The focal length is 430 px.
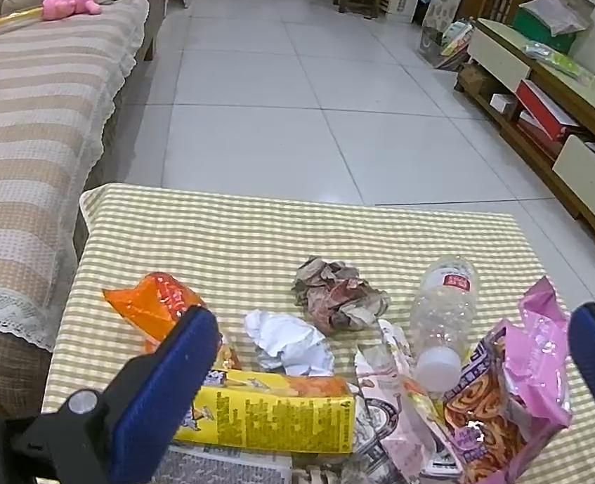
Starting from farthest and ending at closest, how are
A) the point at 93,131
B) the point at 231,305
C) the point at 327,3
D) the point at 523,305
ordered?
the point at 327,3 > the point at 93,131 > the point at 231,305 > the point at 523,305

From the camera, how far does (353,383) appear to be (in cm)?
36.6

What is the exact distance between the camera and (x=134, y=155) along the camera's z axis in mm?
1302

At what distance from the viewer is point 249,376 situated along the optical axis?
11.09 inches

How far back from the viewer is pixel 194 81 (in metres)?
1.724

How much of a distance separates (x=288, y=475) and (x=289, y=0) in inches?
129.80

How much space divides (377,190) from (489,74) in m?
1.010

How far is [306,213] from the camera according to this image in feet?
1.709

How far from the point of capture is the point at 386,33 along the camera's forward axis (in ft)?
8.718

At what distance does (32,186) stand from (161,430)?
0.625 m

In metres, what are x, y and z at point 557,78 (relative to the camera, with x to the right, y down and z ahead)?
(0.984, -0.623, 1.351)

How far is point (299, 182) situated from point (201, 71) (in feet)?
2.856

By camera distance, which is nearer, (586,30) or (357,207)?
(357,207)

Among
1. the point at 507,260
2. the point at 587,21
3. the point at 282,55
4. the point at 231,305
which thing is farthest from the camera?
the point at 282,55

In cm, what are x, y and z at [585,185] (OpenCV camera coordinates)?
(101.6, -18.3, 127.9)

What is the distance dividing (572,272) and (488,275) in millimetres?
931

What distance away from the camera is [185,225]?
1.564 feet

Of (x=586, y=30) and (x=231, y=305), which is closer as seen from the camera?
(x=231, y=305)

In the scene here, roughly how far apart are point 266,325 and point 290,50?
6.864 ft

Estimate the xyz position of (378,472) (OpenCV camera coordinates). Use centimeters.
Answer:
(4.7, 16.2, 26.7)

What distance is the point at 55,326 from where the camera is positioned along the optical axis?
1.641 ft

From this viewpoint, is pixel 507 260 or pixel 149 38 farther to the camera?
pixel 149 38

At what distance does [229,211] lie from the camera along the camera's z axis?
504 mm
